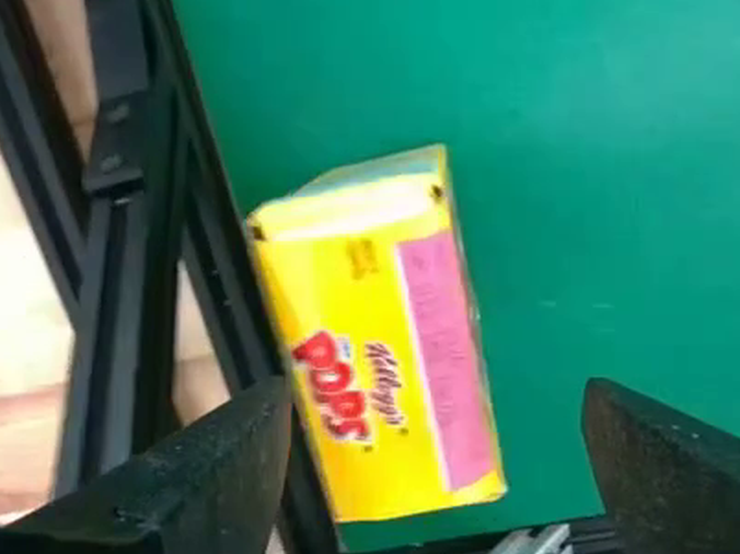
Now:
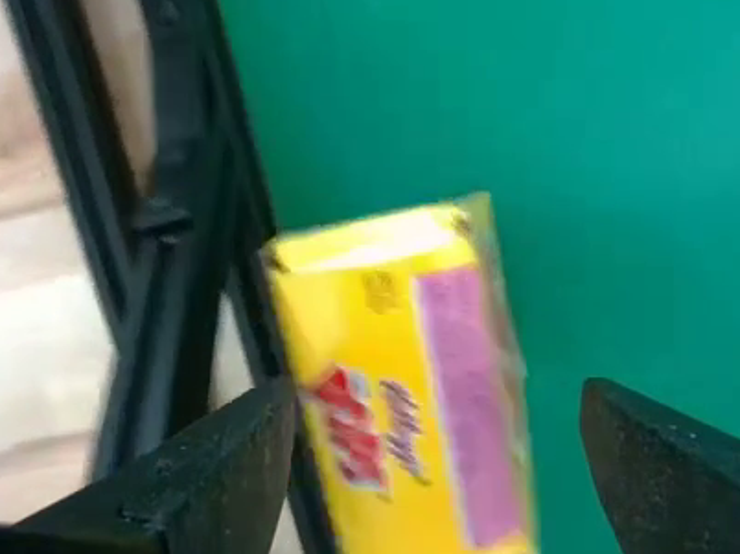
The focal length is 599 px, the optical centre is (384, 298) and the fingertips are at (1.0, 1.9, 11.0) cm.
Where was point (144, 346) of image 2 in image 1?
[104, 318]
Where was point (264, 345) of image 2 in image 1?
[218, 296]
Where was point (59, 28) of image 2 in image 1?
out of view
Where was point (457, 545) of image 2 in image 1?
[434, 487]
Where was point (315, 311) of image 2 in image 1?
[298, 280]
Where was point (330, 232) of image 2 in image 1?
[310, 200]
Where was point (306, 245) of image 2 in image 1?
[287, 213]
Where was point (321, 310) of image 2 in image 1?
[304, 278]
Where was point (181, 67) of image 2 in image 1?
[120, 13]
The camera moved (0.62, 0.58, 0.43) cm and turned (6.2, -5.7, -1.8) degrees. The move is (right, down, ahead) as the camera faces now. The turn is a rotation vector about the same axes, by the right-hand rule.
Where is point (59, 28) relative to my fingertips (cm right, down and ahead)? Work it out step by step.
Match in image 1: out of view, so can't triangulate
Depth by eye ≈ 21.0 cm
Right of the camera ≈ -11.5 cm
Down from the camera ≈ -9.6 cm
From the fingertips = (right, down, depth) − fingertips = (-11.5, -9.6, 21.0) − (1.0, 1.9, 11.0) = (-12.5, -11.5, 10.0) cm
Would closing now pinch that exact spot? no
